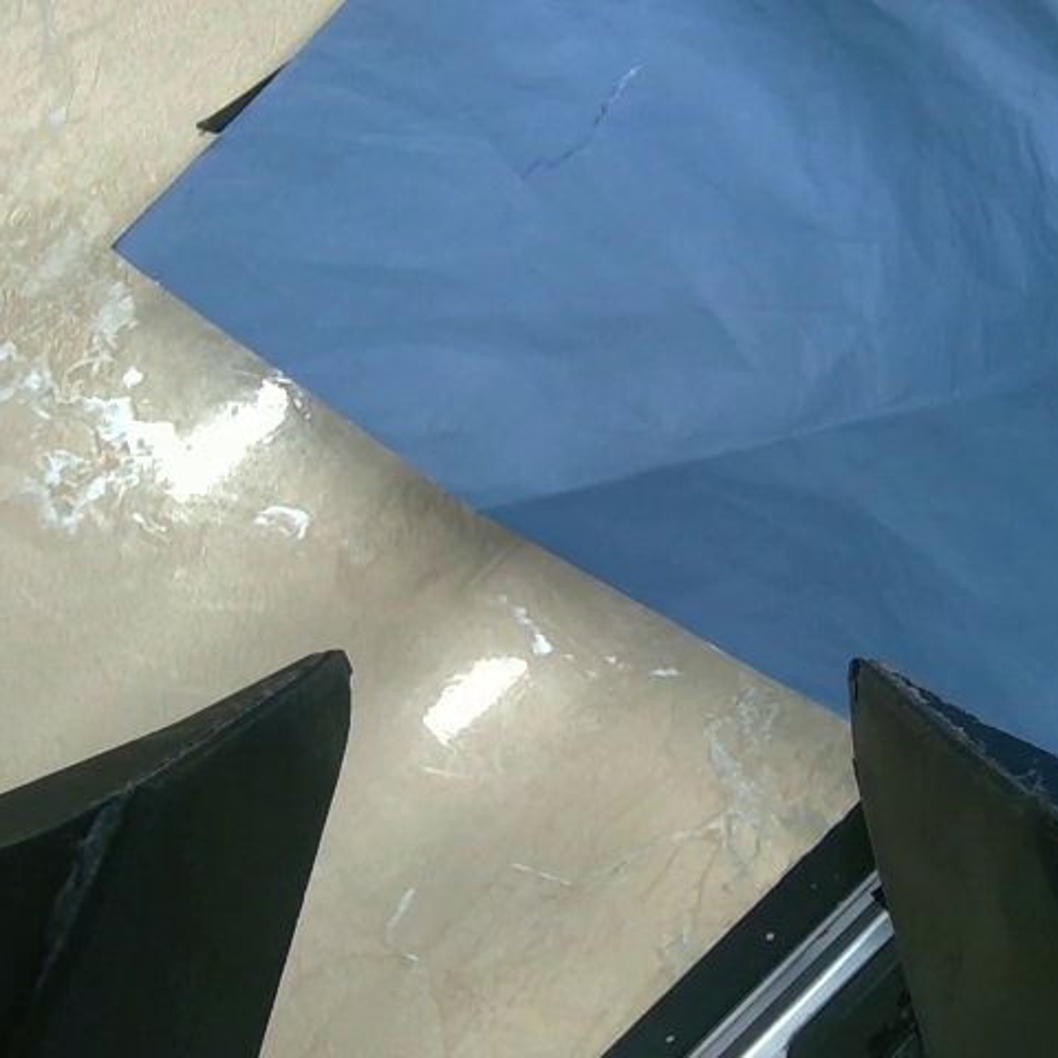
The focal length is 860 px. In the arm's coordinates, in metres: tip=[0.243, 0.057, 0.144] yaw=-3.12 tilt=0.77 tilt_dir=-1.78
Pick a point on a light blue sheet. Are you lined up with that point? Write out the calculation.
Light blue sheet: pixel (891, 331)
Where the gripper would land if lowered vertically: (525, 574)
Error right in the picture: about 0.121 m
Error up in the picture: about 0.079 m
Picture right, in the arm's axes = (cos(yaw), sin(yaw)) = (cos(-3.12), sin(-3.12)) = (-1.000, -0.022)
Picture up, in the arm's axes = (-sin(yaw), cos(yaw)) = (0.022, -1.000)
Move = error right * picture right + error up * picture up = 0.121 * (-1.000, -0.022) + 0.079 * (0.022, -1.000) = (-0.119, -0.082) m
Target = tip + move = (0.243, 0.057) + (-0.119, -0.082) = (0.124, -0.025) m
Distance to move = sqrt((-0.119)^2 + (-0.082)^2) = 0.145 m
Lined up (within 0.02 m)? 0.145 >= 0.02, so no
